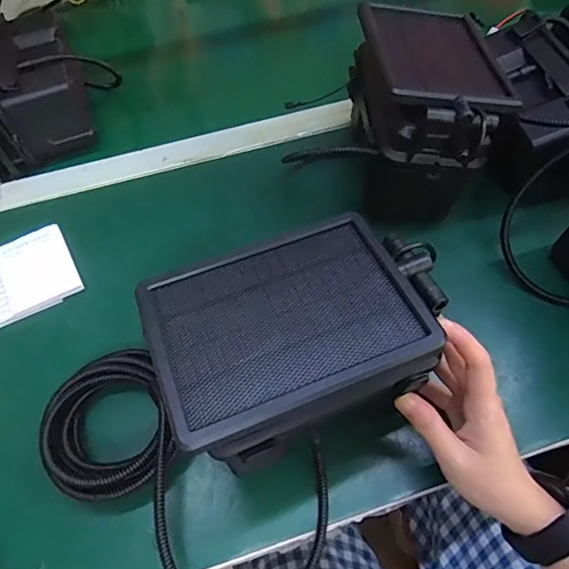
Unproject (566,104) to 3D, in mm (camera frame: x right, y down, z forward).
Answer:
(256, -163, 440)

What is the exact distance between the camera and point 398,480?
38.9 cm

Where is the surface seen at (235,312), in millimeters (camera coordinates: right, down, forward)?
(-31, 17, 309)

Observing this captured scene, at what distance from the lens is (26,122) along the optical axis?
0.521 metres

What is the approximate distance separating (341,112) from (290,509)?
431mm

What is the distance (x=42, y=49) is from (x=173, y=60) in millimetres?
404

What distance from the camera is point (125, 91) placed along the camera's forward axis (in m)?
0.897

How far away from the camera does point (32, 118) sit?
1.709 ft

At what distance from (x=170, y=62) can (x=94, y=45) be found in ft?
0.470

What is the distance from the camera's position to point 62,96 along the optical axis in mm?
519

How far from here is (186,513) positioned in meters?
0.382

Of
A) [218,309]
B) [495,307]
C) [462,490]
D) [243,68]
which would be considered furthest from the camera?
[243,68]

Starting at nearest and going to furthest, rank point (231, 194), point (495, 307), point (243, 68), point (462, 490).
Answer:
1. point (462, 490)
2. point (495, 307)
3. point (231, 194)
4. point (243, 68)

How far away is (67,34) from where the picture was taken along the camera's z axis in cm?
82.1

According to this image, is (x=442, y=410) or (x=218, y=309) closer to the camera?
(x=218, y=309)

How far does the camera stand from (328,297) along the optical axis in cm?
31.3

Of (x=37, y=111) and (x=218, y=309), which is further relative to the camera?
(x=37, y=111)

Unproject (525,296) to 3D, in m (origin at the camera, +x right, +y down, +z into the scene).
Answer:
(0.229, 0.011, 0.466)

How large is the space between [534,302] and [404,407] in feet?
0.651

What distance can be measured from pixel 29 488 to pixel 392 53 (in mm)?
475

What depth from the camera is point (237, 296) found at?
316 millimetres

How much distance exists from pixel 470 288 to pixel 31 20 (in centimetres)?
58.1
